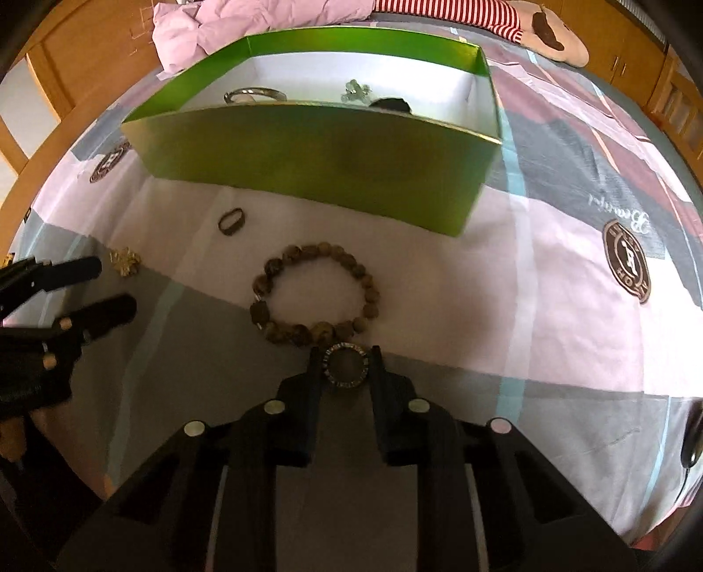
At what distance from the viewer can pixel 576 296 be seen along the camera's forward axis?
0.131 meters

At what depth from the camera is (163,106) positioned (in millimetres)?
169

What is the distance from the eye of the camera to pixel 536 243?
0.148 meters

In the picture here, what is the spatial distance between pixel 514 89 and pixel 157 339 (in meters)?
0.456

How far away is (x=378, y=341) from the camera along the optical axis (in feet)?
0.425

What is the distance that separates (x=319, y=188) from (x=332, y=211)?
17 millimetres

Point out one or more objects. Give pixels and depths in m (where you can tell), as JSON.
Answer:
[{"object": "green box", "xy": [307, 154], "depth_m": 0.131}, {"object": "round pendant", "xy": [345, 366], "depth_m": 0.125}, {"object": "bead bracelet", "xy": [317, 292]}]

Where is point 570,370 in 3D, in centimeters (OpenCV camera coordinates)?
(13.1, 5.0, 11.3)

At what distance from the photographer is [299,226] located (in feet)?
0.524

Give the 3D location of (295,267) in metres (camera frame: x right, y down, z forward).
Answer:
(-0.029, -0.010, 0.149)

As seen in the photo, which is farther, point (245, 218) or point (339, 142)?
point (245, 218)

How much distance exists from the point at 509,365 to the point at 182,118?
0.239 meters

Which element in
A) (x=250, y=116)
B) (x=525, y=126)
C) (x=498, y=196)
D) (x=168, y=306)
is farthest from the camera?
(x=525, y=126)

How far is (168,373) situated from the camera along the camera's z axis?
126mm

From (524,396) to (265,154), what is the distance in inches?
7.75

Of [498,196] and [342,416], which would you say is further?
[498,196]

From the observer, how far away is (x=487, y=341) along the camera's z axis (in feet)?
0.412

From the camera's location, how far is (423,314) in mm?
134
